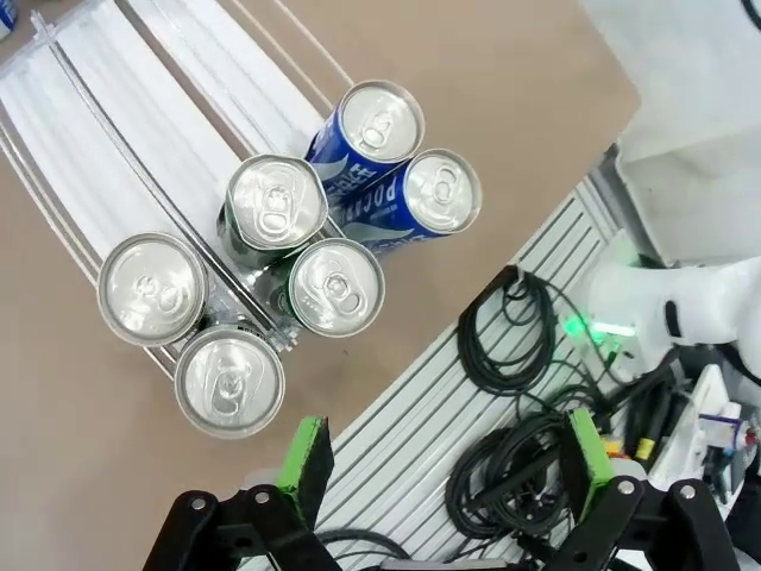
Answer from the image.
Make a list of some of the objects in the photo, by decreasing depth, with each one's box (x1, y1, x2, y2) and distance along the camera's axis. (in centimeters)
clear plastic tray: [0, 0, 350, 350]; 28.7 cm
blue soda can: [340, 149, 482, 255]; 24.0 cm
blue soda can: [306, 80, 424, 206]; 22.7 cm
silver soda can: [268, 238, 385, 338]; 21.8 cm
silver soda can: [218, 155, 328, 269]; 20.5 cm
silver soda can: [175, 325, 284, 439]; 19.2 cm
silver soda can: [98, 233, 208, 346]; 17.9 cm

